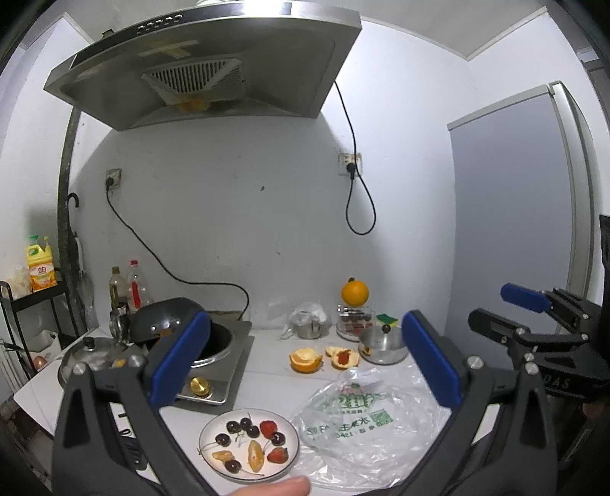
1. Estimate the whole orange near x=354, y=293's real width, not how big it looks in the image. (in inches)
3.7
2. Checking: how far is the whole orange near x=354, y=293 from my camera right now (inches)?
29.4
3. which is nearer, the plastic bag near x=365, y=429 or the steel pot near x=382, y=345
plastic bag
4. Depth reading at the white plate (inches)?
13.4
